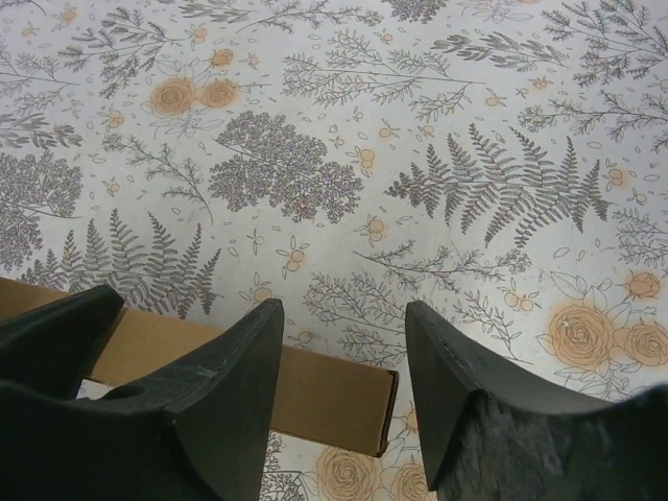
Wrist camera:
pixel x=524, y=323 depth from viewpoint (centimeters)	29.3
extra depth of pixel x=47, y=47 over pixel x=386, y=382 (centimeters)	26.5
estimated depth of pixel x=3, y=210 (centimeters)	36.9
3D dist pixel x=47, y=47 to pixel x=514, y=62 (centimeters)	42.2
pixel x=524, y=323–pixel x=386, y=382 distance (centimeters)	16.8
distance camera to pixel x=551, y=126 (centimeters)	34.0
